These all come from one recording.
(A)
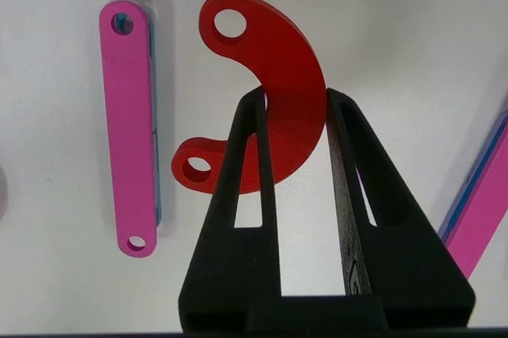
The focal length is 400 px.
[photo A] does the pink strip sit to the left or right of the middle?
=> left
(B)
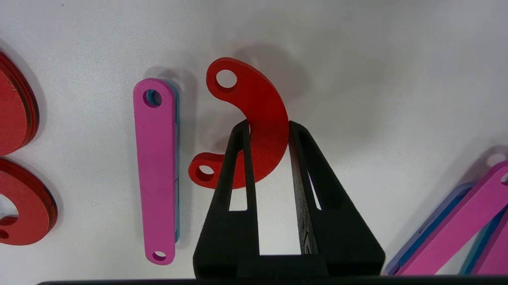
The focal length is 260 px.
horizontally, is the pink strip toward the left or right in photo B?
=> left
